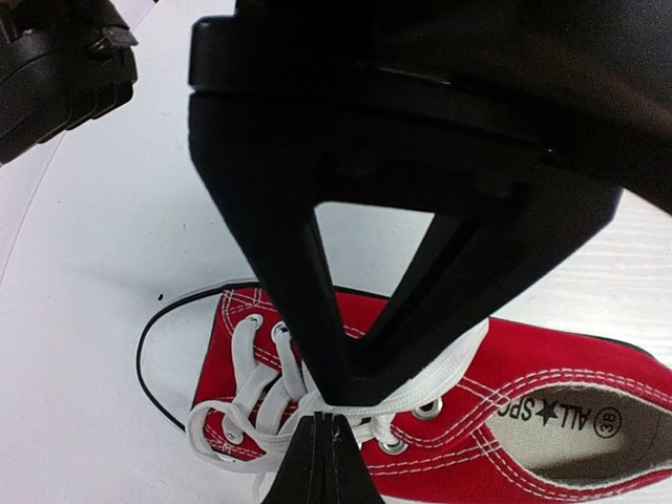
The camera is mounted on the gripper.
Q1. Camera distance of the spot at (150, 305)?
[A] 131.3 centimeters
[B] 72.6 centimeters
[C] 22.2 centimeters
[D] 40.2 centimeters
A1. C

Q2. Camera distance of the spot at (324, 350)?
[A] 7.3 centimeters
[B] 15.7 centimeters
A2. A

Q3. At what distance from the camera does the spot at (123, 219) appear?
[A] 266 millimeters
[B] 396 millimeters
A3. A

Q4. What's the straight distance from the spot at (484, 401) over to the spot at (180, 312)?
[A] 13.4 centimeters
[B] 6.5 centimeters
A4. A

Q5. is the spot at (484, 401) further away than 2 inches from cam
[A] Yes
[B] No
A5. A

